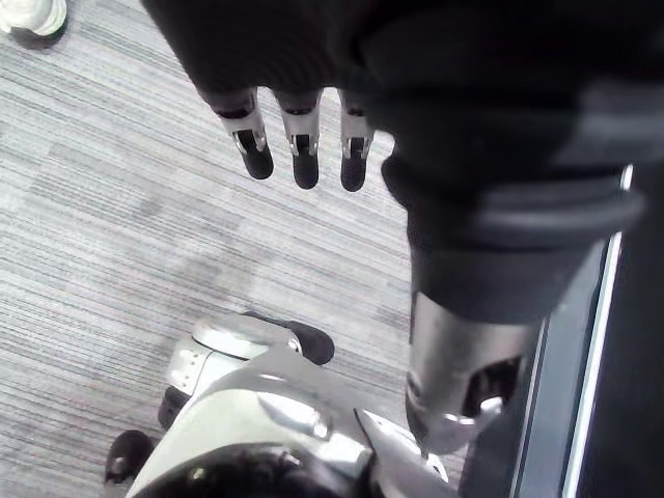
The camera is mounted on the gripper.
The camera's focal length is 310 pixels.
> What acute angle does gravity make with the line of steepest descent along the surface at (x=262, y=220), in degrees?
90°
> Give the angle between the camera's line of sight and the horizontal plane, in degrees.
76°
